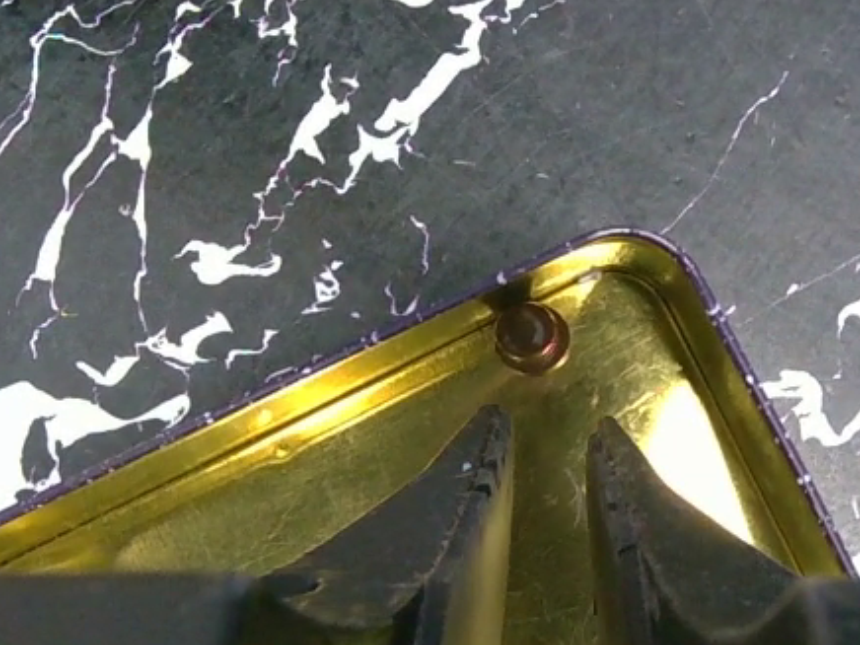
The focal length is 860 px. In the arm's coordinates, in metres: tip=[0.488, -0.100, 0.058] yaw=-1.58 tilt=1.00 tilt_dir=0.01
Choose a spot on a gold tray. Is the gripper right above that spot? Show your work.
Gold tray: at (263, 476)
Going straight down, the gripper lands at: (550, 433)
Error right in the image ≈ -0.062 m
Error up in the image ≈ -0.010 m
Image right, in the arm's axes = (cos(yaw), sin(yaw)) = (cos(-1.58), sin(-1.58)) = (-0.009, -1.000)
Image up, in the arm's axes = (-sin(yaw), cos(yaw)) = (1.000, -0.009)
Move = error right × image right + error up × image up = -0.062 × (-0.009, -1.000) + (-0.010) × (1.000, -0.009) = (-0.009, 0.062) m
Target = tip + move = (0.488, -0.100) + (-0.009, 0.062) = (0.479, -0.038) m
Distance to move = √((-0.009)² + 0.062²) = 0.063 m
Lined up (within 0.02 m)? 0.063 ≥ 0.02, so no
